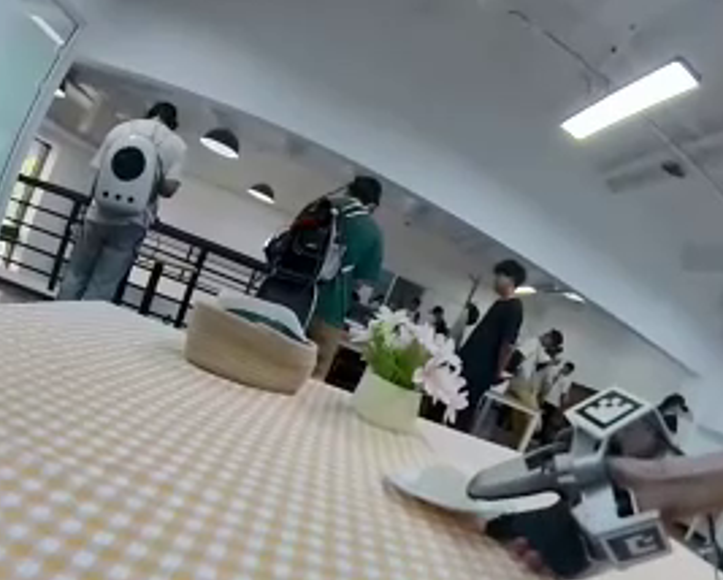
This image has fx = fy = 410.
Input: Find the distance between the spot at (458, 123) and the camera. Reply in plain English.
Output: 3.96 m, roughly.
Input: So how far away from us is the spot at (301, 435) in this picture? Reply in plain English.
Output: Approximately 0.48 m.
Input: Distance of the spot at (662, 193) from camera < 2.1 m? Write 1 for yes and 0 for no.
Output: 0
